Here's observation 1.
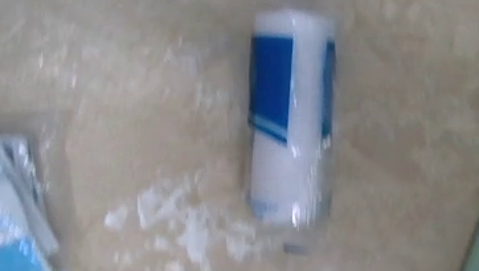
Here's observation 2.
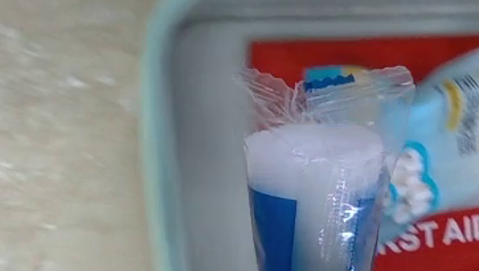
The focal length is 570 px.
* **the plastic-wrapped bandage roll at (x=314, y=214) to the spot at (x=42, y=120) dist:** 18.5 cm
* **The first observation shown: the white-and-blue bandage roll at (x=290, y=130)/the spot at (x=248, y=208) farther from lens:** The spot at (x=248, y=208)
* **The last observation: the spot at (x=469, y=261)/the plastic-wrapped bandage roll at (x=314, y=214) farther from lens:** The spot at (x=469, y=261)
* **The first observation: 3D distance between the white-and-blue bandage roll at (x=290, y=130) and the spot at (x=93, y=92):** 7.9 cm
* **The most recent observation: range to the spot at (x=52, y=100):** 27.2 cm
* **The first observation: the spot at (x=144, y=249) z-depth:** 24.9 cm
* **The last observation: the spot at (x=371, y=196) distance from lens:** 11.9 cm
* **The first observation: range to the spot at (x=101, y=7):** 23.6 cm
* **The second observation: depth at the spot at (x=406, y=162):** 25.8 cm
